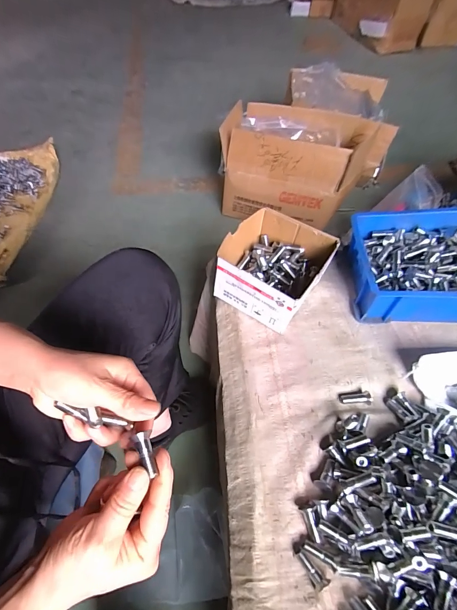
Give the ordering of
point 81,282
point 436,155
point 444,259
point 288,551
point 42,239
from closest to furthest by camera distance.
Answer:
point 288,551
point 81,282
point 444,259
point 42,239
point 436,155

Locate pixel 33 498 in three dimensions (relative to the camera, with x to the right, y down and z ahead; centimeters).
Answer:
(-21.1, 20.9, 29.5)

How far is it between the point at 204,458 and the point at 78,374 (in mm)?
490

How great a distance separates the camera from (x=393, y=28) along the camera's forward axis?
2237mm

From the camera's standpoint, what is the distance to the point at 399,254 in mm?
530

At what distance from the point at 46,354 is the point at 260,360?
0.293 metres

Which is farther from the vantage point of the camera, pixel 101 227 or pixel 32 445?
pixel 101 227

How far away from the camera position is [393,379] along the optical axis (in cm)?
45.8

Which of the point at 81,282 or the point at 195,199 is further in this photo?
the point at 195,199

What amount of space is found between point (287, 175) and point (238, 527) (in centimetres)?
94.6

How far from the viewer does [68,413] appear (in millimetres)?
242

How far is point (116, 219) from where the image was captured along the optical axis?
3.776ft

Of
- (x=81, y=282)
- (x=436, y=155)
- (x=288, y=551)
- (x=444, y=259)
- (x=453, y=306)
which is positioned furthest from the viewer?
(x=436, y=155)

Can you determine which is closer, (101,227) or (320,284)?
(320,284)

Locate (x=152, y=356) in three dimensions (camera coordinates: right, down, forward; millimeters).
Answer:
(-110, 75, 432)

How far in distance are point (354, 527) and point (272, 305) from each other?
27.3 centimetres

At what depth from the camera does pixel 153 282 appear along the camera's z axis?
38.4 centimetres

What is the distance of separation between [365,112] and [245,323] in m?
1.058

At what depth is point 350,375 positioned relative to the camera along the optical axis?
0.451 metres

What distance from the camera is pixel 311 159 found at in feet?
3.181

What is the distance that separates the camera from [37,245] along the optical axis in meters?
0.993

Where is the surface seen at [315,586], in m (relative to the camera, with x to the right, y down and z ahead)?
(0.085, 0.279, 0.292)

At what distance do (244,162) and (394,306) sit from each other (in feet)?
2.388
